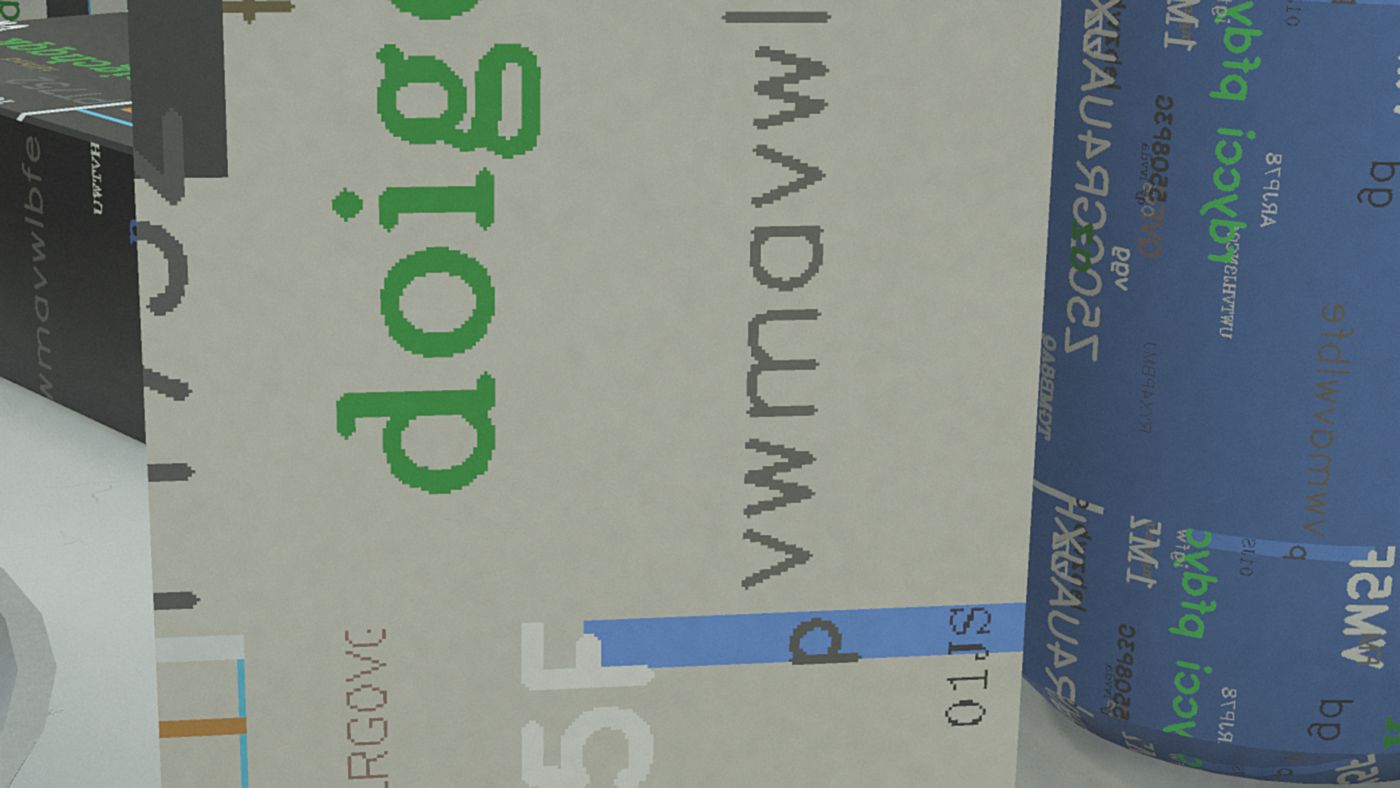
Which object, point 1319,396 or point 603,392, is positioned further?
point 1319,396

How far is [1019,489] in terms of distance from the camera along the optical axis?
0.19 m

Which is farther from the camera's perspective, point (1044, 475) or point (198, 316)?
point (1044, 475)

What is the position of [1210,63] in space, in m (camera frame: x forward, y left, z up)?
(0.230, -0.047, 0.030)

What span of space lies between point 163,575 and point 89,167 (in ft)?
0.58

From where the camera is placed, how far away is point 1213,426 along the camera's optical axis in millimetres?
238

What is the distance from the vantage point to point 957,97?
181 millimetres

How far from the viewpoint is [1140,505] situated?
0.801 feet

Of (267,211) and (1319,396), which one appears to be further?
(1319,396)

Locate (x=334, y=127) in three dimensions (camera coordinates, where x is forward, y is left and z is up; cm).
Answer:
(17.5, 2.5, 1.8)

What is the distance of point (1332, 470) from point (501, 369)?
0.09 meters

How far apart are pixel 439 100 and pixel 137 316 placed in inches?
7.09

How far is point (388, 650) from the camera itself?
18.6 cm

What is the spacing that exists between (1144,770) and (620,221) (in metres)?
0.10

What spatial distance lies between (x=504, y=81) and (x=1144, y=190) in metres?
0.08

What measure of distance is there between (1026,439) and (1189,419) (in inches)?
2.14

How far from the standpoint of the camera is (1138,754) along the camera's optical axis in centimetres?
25.7

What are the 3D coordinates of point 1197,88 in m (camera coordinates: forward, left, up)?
(0.231, -0.046, 0.028)

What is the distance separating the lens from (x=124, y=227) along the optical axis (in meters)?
0.34

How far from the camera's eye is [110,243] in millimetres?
347

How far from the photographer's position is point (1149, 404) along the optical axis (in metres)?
0.24
